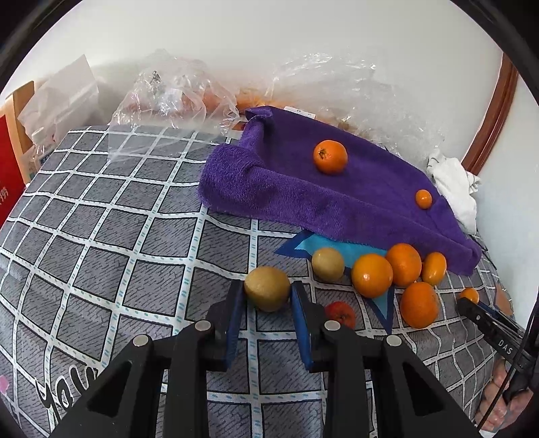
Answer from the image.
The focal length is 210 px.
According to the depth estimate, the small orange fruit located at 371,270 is 133 mm from the camera.
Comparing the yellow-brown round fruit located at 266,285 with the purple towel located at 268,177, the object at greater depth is the purple towel.
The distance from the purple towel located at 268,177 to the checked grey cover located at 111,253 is 125 mm.
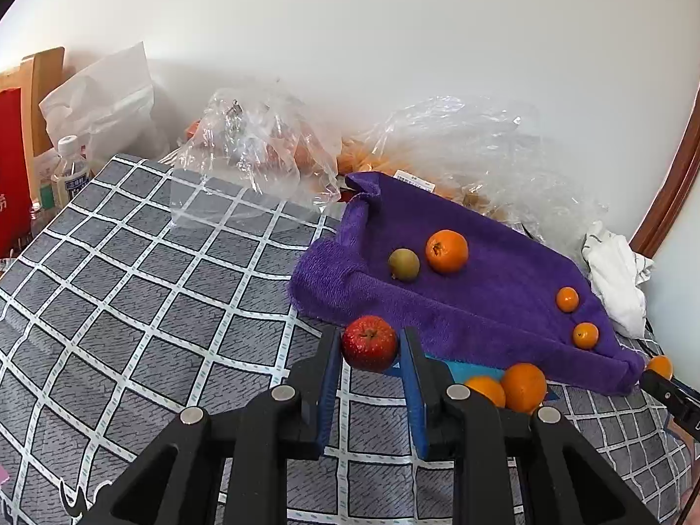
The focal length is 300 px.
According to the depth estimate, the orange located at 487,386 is 174 mm from the camera.
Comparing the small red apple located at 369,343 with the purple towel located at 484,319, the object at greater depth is the purple towel.
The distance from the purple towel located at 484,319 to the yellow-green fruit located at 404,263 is 82 mm.
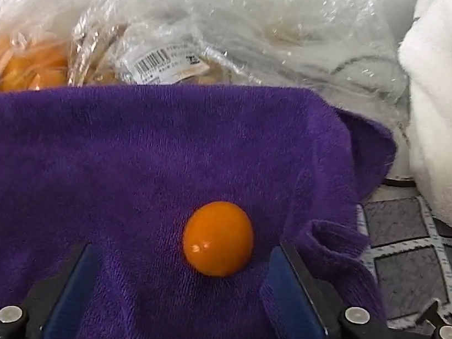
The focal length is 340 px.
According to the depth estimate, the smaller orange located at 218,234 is 139 mm from the camera.
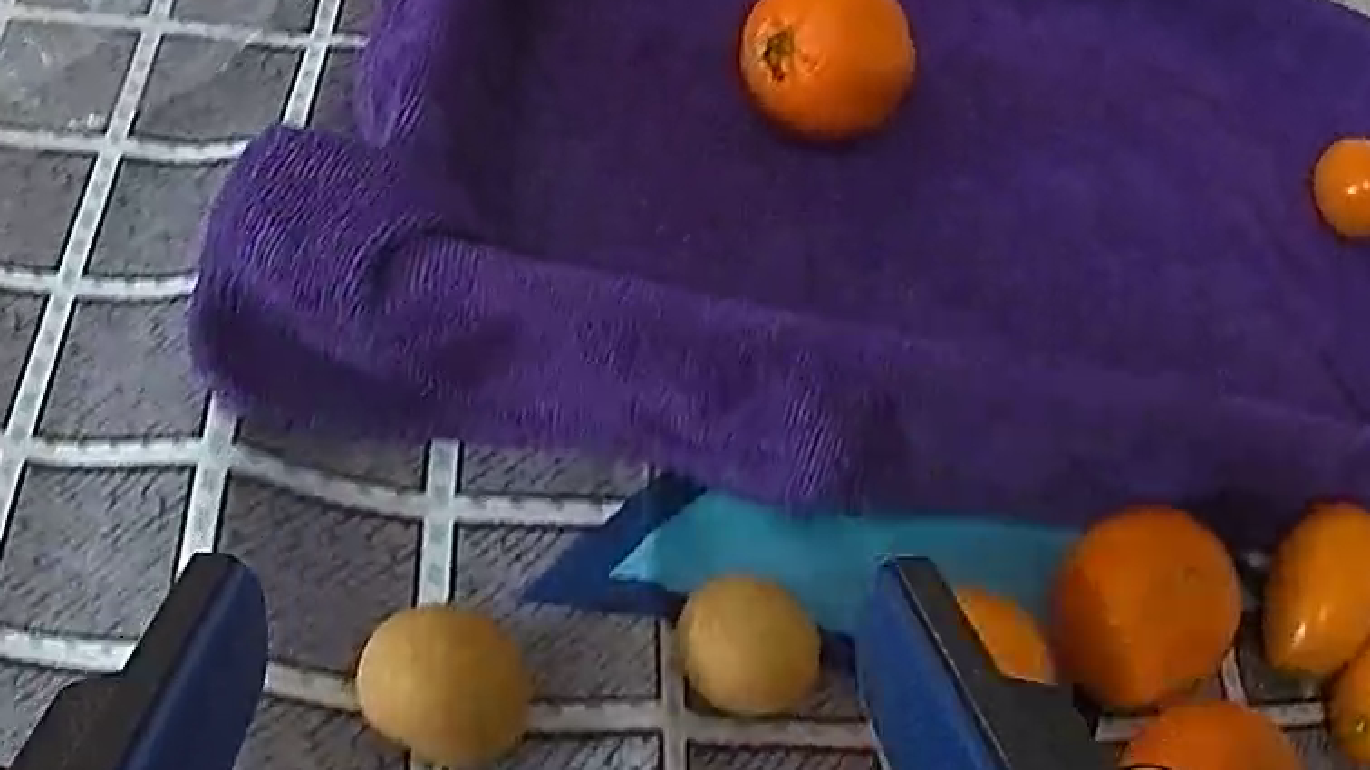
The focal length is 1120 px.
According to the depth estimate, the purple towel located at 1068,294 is 254 mm from the camera.
